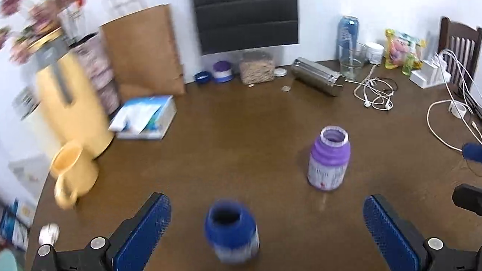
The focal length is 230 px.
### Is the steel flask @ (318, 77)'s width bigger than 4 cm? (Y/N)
Y

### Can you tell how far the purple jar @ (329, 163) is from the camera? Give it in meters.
0.321 m

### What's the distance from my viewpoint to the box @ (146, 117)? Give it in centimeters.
44.7 cm

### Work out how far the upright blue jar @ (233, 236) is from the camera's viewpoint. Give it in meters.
0.224 m

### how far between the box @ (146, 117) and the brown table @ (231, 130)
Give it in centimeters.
19.2 cm

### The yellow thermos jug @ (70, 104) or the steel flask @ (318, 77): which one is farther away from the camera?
the steel flask

